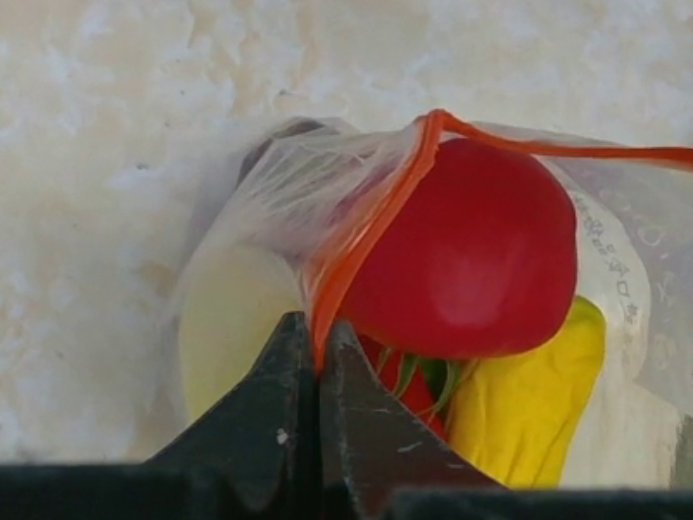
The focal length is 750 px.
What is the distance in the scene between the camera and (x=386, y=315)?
0.565 feet

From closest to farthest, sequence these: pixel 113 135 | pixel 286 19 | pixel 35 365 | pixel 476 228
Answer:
pixel 476 228, pixel 35 365, pixel 113 135, pixel 286 19

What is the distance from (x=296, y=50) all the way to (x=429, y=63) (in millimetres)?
73

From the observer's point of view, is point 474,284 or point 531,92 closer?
point 474,284

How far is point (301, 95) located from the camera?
395 mm

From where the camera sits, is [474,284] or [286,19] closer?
[474,284]

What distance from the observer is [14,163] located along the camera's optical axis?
36.8 centimetres

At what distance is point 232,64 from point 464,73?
126 mm

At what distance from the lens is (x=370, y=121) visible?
1.302 feet

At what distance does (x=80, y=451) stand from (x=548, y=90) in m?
0.307

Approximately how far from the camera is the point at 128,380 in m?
0.356

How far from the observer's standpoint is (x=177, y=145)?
1.249 feet

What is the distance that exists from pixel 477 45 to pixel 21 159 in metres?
0.251

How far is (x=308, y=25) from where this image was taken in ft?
1.323

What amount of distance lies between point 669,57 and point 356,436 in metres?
0.411

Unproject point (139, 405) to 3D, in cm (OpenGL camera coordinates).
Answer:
(-9.9, -6.9, -35.4)

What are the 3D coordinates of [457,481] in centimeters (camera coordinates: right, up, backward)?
(1.1, -2.2, -7.6)

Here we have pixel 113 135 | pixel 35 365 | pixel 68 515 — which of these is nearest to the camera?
pixel 68 515

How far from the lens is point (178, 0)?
39.6 cm

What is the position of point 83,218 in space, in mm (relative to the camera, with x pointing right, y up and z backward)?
(-131, 21, -367)

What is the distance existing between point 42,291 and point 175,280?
0.064 m

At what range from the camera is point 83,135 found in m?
0.375

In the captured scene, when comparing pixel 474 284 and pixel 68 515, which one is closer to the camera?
pixel 68 515
